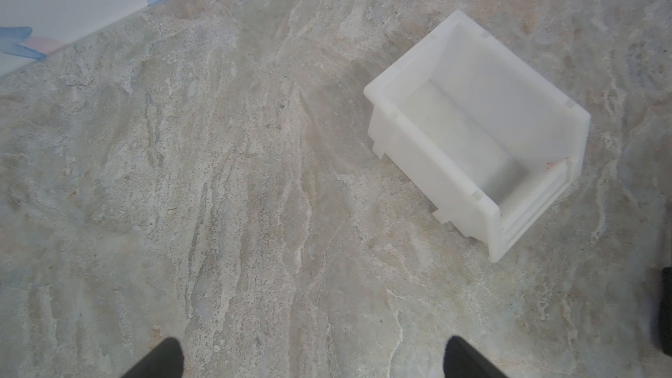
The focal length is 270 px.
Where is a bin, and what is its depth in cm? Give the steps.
Position in the image: (427, 166)
Edges: (401, 56), (551, 204)
Span in pixels = √((551 - 401)² + (204 - 56)²) = 211 px
Real span ≈ 18.3 cm
Distance from the camera = focal length · real span / span in pixels = 270 · 18.3 / 211 = 23.4 cm
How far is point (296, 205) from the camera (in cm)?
28.8
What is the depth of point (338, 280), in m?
0.267
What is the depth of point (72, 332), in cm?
27.2
